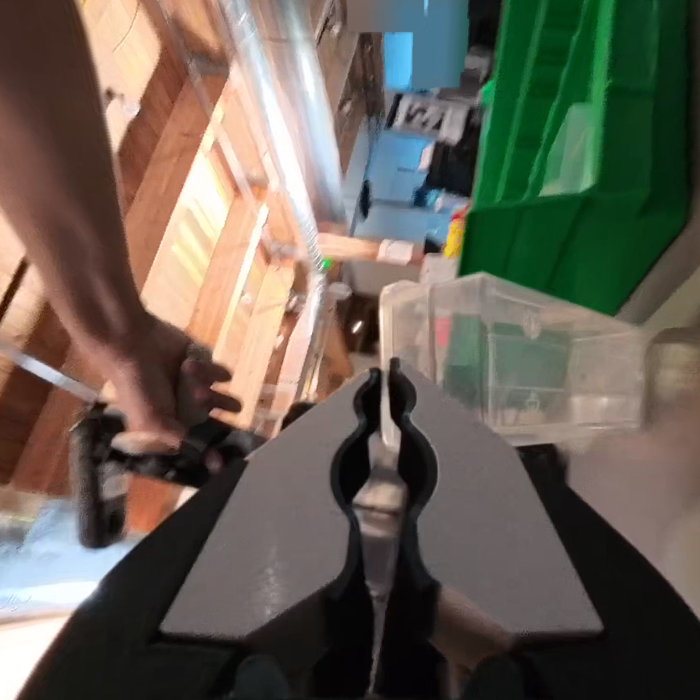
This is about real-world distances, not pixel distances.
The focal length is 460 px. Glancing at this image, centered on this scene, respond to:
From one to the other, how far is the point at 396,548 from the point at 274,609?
268mm

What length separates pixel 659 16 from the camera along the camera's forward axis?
0.264 metres

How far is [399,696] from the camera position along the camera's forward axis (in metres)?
0.260

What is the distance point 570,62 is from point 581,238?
0.195 m

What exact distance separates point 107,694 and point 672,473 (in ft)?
0.662

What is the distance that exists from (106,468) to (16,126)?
0.251 m

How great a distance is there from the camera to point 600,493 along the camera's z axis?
0.242m

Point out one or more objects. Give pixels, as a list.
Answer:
- clear plastic drawer [520, 346]

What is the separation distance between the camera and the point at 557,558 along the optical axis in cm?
6.8

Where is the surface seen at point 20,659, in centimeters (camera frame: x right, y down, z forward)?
(-194.2, 186.1, 262.9)

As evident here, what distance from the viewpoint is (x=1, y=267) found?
307.3 centimetres

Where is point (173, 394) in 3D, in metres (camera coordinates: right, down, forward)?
(-0.148, 0.044, 0.403)

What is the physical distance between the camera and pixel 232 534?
7.6cm

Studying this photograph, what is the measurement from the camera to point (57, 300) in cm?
35.9

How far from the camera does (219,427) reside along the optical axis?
1.302ft
